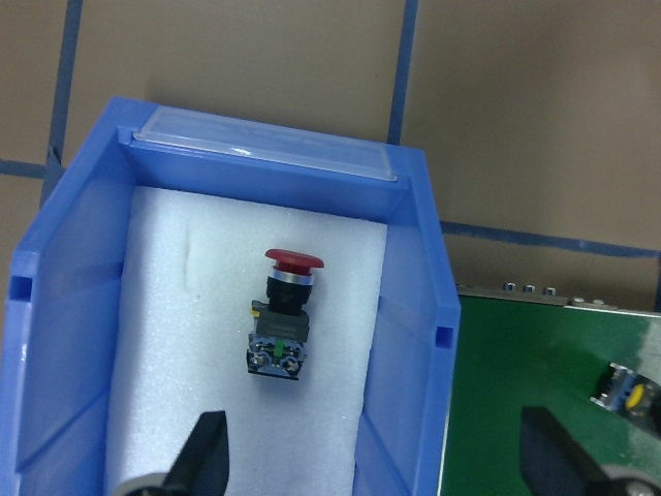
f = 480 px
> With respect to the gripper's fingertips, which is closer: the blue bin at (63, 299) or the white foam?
blue bin
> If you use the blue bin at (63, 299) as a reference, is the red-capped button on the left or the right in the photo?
right
